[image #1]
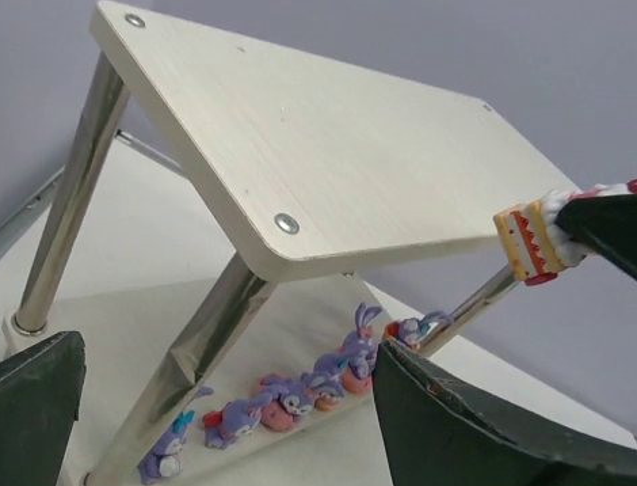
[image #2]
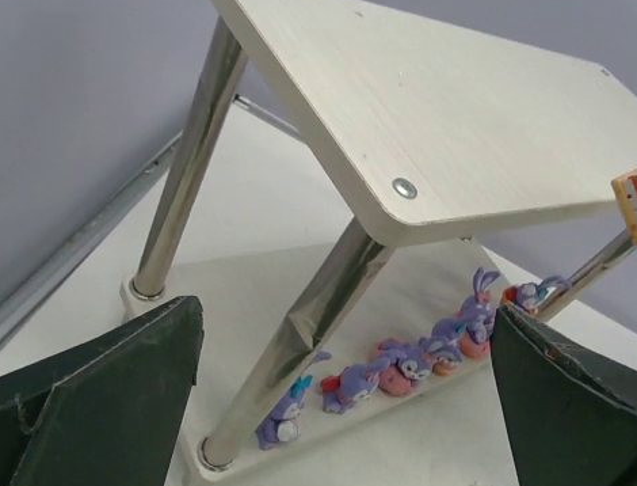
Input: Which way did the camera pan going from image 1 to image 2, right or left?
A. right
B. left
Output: B.
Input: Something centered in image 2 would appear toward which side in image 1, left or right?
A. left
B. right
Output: A.
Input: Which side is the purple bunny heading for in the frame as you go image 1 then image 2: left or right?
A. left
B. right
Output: B.
